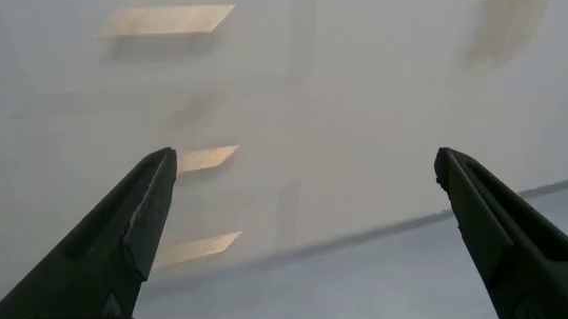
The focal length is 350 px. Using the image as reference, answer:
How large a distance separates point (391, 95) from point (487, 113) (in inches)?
13.30

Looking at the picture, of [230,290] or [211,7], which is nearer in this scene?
[211,7]

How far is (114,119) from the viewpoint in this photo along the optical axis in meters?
0.532

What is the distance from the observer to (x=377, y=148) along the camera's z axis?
82.8 cm

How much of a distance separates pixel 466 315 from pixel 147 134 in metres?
0.854

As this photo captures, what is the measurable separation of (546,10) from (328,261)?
79.0 cm

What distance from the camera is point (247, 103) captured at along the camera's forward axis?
0.612m

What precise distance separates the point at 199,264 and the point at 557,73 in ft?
3.450

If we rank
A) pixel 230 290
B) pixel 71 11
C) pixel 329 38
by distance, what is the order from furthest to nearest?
pixel 230 290 → pixel 329 38 → pixel 71 11

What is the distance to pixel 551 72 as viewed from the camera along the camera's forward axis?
2.968 ft

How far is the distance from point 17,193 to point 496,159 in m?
1.158

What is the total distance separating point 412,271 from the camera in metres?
0.966

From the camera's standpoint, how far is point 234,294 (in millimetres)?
849

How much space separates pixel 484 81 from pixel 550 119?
39.4 centimetres

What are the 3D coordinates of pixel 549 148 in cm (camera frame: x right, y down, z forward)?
(86.8, -3.5, 112.4)

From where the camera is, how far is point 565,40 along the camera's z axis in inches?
33.43

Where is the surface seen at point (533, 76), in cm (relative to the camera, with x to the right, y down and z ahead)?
(64.1, -21.4, 88.4)

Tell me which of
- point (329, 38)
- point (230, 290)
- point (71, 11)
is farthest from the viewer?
point (230, 290)

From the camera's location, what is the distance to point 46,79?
0.465 m

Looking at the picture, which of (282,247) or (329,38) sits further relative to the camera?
(282,247)

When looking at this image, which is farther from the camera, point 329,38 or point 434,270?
point 434,270

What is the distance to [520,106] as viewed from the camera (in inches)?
36.99

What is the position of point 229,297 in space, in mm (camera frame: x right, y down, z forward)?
(-133, 337, 840)
